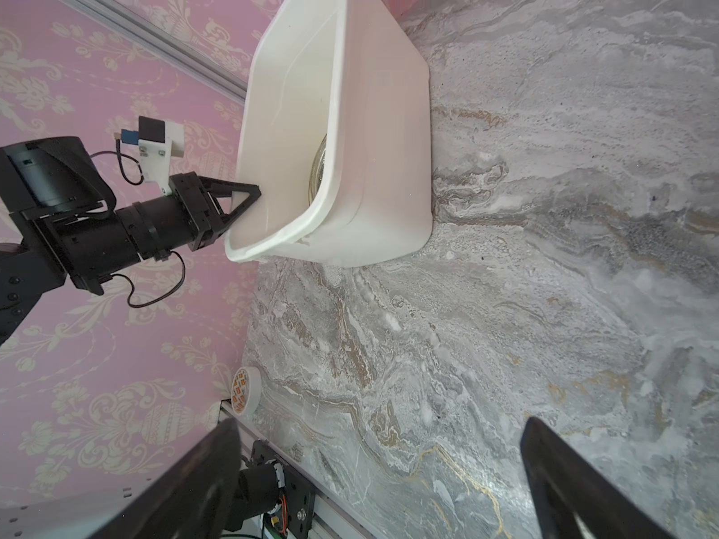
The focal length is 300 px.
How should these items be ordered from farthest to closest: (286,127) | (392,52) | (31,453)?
(31,453) → (286,127) → (392,52)

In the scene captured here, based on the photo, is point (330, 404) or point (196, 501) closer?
point (196, 501)

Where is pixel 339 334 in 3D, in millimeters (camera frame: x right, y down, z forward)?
(-29, 95, 483)

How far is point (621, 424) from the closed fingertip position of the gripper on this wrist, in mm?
237

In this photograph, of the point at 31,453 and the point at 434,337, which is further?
the point at 31,453

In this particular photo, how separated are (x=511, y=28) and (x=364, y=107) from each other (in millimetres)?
216

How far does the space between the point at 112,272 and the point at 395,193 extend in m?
0.310

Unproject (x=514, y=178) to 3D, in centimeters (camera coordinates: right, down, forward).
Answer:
(16.7, -9.1, 31.3)

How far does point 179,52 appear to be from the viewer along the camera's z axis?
0.701 m

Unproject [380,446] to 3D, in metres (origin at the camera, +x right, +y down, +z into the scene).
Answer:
(0.028, 0.208, 0.385)

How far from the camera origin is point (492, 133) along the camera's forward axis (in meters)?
0.342

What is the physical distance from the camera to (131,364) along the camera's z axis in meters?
0.659

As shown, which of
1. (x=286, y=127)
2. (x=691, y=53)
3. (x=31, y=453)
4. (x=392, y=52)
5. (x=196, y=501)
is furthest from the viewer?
(x=31, y=453)

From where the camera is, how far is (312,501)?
454 millimetres

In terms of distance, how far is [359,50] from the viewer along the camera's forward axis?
307mm

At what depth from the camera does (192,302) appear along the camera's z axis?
73.1 centimetres

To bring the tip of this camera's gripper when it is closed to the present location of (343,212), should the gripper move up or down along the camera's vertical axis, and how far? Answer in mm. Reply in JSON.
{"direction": "up", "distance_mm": 101}

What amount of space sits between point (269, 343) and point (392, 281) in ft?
1.144

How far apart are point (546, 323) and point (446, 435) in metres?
0.152

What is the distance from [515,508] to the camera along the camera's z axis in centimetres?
26.3

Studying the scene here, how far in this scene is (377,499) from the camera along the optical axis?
0.374 meters

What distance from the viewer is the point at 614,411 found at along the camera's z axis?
22.4 centimetres

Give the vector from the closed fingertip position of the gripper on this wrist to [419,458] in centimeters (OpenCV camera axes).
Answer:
(6.3, 15.0, 24.6)

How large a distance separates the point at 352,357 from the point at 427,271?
16.8 centimetres

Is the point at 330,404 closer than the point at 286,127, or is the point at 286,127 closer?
the point at 330,404

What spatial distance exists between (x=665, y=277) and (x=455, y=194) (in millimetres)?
210

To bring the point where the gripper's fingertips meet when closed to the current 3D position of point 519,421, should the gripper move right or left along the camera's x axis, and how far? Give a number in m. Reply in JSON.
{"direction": "right", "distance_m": 0.142}
